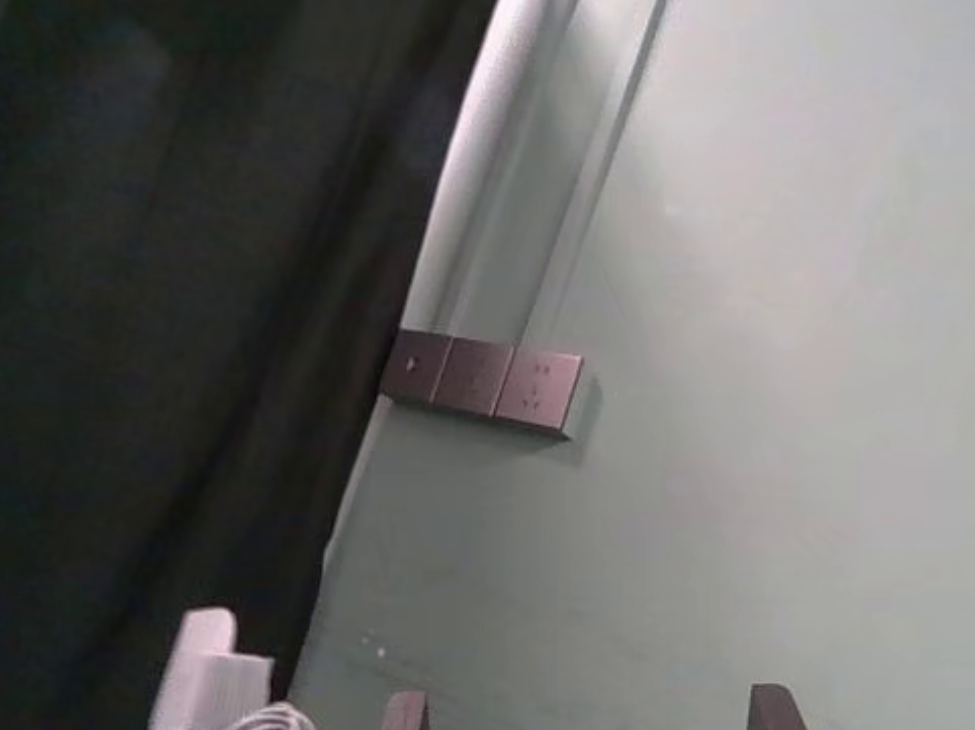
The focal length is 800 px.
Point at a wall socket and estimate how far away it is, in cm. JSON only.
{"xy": [476, 377], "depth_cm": 91.0}
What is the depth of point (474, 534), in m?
0.897
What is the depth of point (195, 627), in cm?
34.7
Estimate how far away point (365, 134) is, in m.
0.946
